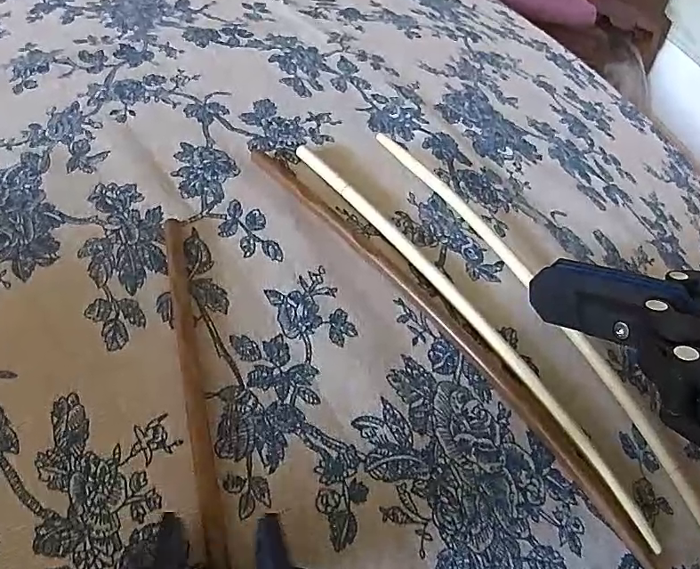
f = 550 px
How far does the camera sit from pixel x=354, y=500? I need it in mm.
133
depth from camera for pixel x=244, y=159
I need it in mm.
208
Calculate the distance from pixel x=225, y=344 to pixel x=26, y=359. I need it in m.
0.058
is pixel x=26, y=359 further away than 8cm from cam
yes
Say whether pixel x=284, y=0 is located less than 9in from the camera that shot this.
no
